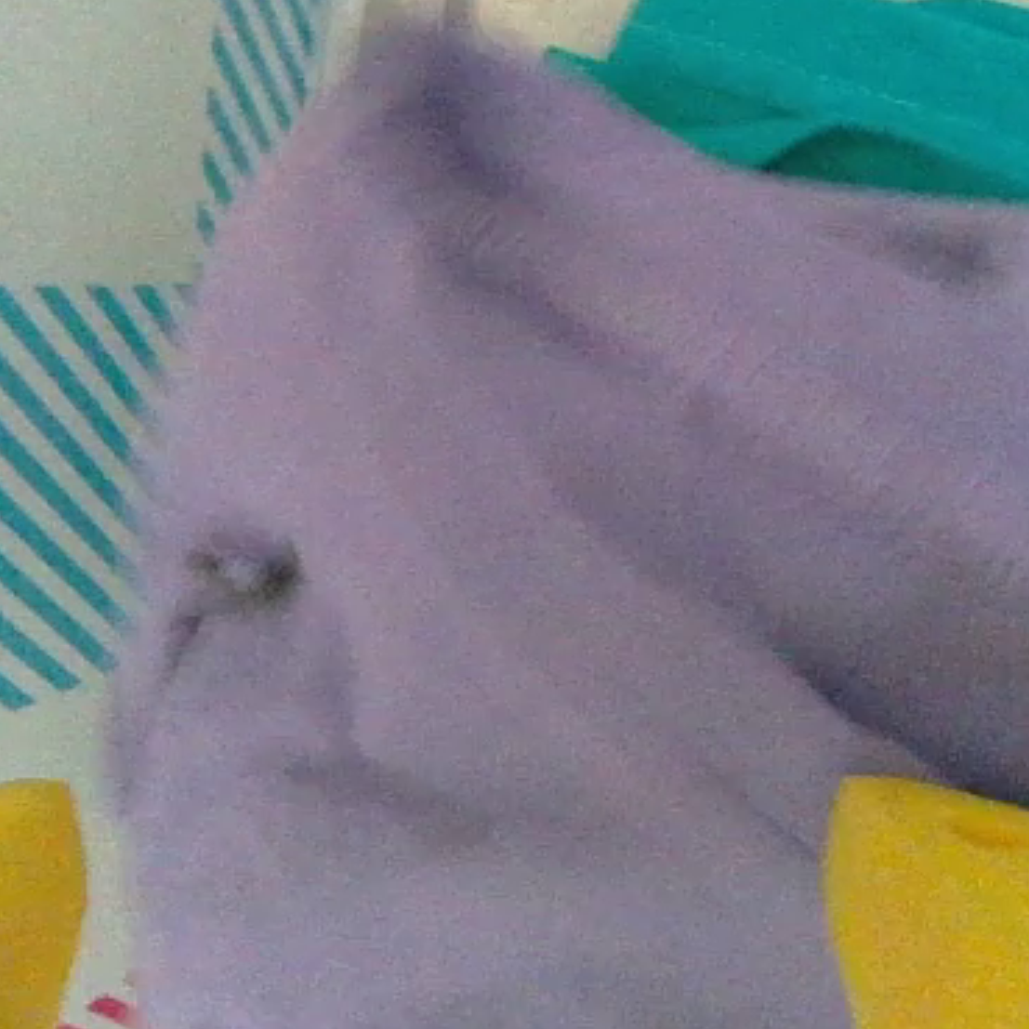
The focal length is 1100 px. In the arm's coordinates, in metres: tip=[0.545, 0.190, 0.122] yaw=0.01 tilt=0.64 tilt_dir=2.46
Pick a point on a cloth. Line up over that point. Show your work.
Cloth: at (520, 771)
Where the gripper would land: (507, 797)
Offset right in the picture ≈ 0.002 m
Offset up in the picture ≈ 0.003 m
Picture right, in the arm's axes = (cos(yaw), sin(yaw)) = (cos(0.01), sin(0.01)) = (1.000, 0.010)
Picture up, in the arm's axes = (-sin(yaw), cos(yaw)) = (-0.010, 1.000)
Move = offset right × picture right + offset up × picture up = 0.002 × (1.000, 0.010) + 0.003 × (-0.010, 1.000) = (0.002, 0.003) m
Goal = tip + move = (0.545, 0.190) + (0.002, 0.003) = (0.547, 0.193) m
Length of the move = √(0.002² + 0.003²) = 0.004 m
Lined up before the move (within 0.02 m)? 0.004 < 0.02, so yes
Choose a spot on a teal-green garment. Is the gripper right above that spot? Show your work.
Teal-green garment: at (971, 98)
Where the gripper would land: (507, 797)
Offset right in the picture ≈ 0.035 m
Offset up in the picture ≈ 0.069 m
Picture right, in the arm's axes = (cos(yaw), sin(yaw)) = (cos(0.01), sin(0.01)) = (1.000, 0.010)
Picture up, in the arm's axes = (-sin(yaw), cos(yaw)) = (-0.010, 1.000)
Move = offset right × picture right + offset up × picture up = 0.035 × (1.000, 0.010) + 0.069 × (-0.010, 1.000) = (0.034, 0.069) m
Goal = tip + move = (0.545, 0.190) + (0.034, 0.069) = (0.579, 0.259) m
Length of the move = √(0.034² + 0.069²) = 0.077 m
Lined up (within 0.02 m)? 0.077 ≥ 0.02, so no
